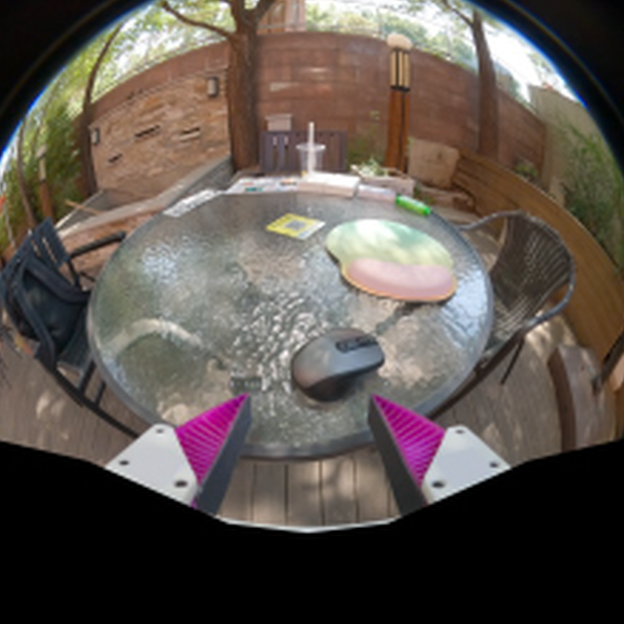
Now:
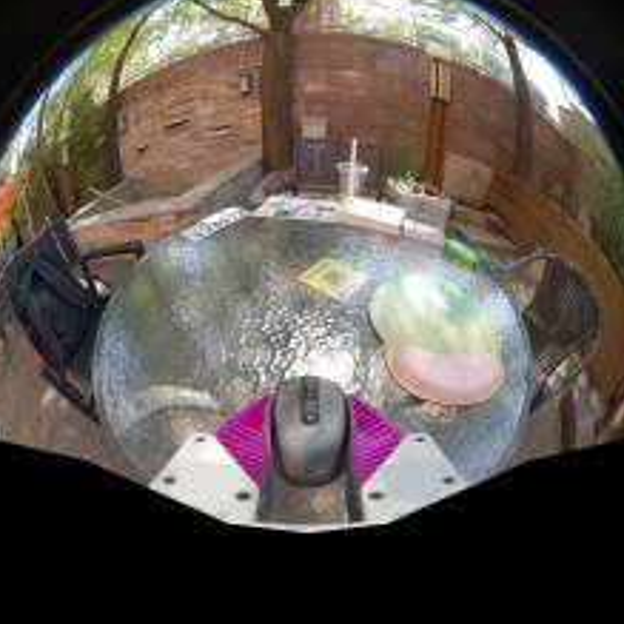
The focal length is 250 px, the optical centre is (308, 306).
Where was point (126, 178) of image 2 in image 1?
[100, 188]
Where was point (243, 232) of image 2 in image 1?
[217, 206]
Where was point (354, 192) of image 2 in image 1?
[313, 167]
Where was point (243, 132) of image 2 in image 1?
[211, 134]
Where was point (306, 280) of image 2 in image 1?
[271, 229]
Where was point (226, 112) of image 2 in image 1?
[194, 115]
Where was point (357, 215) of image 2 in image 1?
[315, 182]
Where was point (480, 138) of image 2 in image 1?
[443, 121]
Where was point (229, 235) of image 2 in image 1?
[204, 209]
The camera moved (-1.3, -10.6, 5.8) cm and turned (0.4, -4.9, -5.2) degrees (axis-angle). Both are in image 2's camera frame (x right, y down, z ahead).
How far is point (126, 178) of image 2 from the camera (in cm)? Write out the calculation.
Same point in image 1: (100, 188)
Lens distortion: too large to triangulate
Estimated depth ≈ 299.1 cm
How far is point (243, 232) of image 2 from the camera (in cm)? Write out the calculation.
Same point in image 1: (217, 206)
Lens distortion: too large to triangulate
Estimated depth ≈ 53.5 cm
